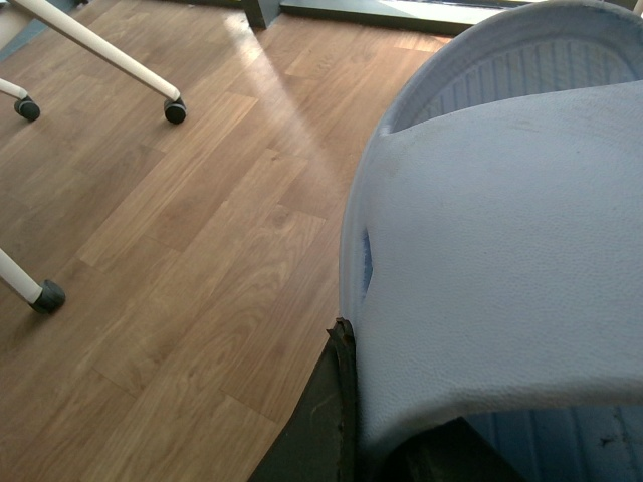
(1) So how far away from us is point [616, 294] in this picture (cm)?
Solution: The camera is 5.7 cm from point [616, 294].
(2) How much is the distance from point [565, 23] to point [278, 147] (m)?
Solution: approx 0.748 m
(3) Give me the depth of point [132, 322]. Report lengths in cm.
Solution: It's about 68.1 cm away.
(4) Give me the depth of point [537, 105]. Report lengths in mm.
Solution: That's 83 mm.
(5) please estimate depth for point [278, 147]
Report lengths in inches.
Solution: Somewhere near 33.0 in.
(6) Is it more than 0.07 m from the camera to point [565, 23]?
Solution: yes
